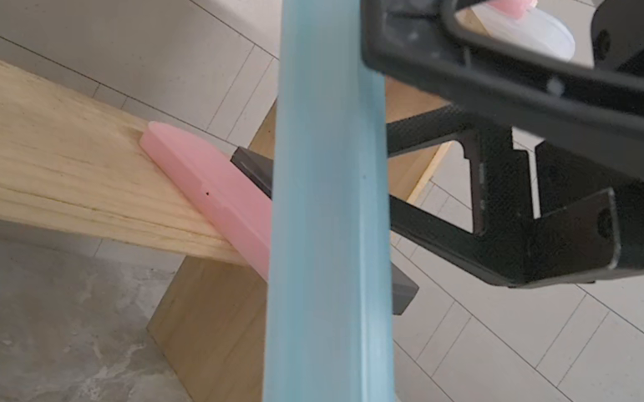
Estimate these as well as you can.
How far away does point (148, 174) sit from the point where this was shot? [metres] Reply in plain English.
Seen from the camera, point (148, 174) lies at a depth of 0.380 metres.
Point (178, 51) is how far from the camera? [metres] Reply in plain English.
Seen from the camera, point (178, 51) lies at a depth of 0.665 metres.
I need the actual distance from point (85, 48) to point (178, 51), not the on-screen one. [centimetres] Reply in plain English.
In the real scene, point (85, 48) and point (178, 51) are separated by 10.4 centimetres, point to point.
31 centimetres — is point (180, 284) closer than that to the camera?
Nope.
